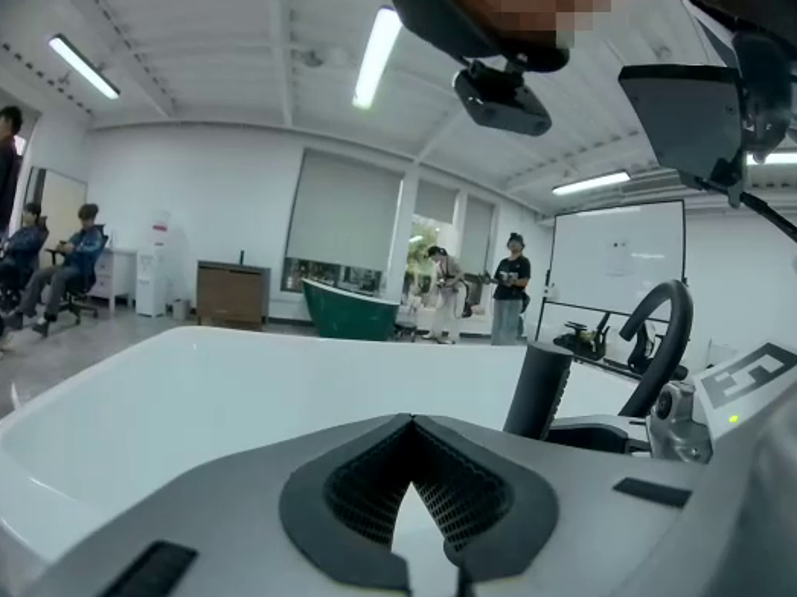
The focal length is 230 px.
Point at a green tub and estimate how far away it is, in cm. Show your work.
Pixel: (339, 312)
Opposite edges: (308, 306), (394, 328)
Span in the image = sqrt((394 - 308)^2 + (328 - 306)^2) = 89 px
Real span: about 104.6 cm
Distance = focal length * real span / span in the image = 230 * 104.6 / 89 = 270.3 cm
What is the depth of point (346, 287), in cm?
333.8
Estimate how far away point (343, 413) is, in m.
0.383
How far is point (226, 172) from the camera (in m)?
2.305
